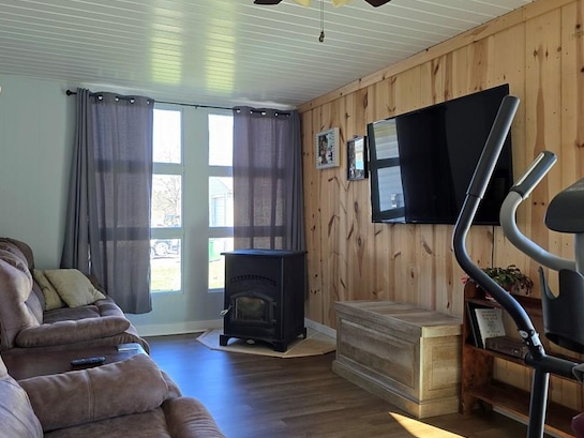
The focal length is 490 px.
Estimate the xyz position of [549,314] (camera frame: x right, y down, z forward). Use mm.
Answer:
(526, 195, 1012)

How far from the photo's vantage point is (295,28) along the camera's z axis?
131 inches

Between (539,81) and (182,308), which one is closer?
(539,81)

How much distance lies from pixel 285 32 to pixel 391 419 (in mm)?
2628

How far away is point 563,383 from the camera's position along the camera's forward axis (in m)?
2.73

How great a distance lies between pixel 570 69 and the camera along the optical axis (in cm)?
271

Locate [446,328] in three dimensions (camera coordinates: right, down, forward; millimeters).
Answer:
(981, 695, 3147)

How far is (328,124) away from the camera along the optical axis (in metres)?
5.15

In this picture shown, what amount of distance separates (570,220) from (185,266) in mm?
4688

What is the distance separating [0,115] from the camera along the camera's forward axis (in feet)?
14.9

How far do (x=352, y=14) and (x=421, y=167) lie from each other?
1.20 m

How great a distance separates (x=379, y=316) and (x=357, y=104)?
6.93 ft

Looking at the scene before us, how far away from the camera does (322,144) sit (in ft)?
17.0

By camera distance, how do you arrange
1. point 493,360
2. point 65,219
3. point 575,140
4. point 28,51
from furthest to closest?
point 65,219
point 28,51
point 493,360
point 575,140

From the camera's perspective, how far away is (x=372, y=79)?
438cm

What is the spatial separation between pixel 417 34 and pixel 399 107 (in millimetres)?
714

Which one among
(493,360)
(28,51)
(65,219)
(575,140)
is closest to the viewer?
(575,140)

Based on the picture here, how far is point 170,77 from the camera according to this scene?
4.53m

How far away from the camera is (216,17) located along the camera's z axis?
3.15m

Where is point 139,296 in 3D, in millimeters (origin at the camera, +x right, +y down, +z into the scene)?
(-1512, 766, 4927)

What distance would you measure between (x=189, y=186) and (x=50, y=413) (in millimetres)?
3744

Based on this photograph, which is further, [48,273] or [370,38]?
[48,273]
